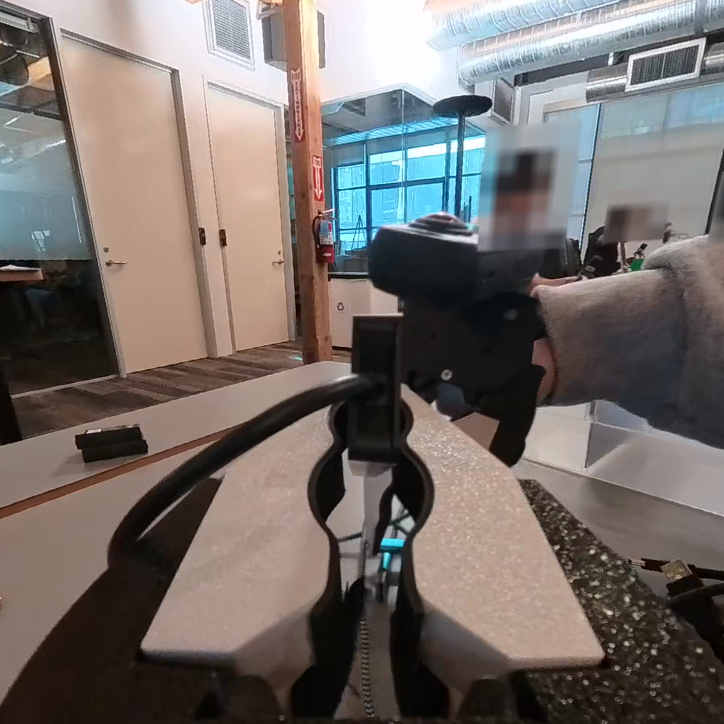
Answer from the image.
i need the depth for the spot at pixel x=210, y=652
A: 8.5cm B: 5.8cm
B
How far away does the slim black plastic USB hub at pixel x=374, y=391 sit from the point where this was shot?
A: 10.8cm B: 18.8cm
A
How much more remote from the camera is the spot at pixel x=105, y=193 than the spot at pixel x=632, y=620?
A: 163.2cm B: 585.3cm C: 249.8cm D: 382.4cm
D
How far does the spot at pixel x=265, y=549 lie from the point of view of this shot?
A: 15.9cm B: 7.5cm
B
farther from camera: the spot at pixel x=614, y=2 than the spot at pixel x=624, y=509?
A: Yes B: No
A
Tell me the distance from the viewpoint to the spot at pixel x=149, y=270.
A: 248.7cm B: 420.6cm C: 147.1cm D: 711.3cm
B
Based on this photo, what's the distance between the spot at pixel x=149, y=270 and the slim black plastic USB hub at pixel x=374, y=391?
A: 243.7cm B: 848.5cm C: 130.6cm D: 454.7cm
D
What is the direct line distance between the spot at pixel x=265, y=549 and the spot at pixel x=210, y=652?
1.9cm.
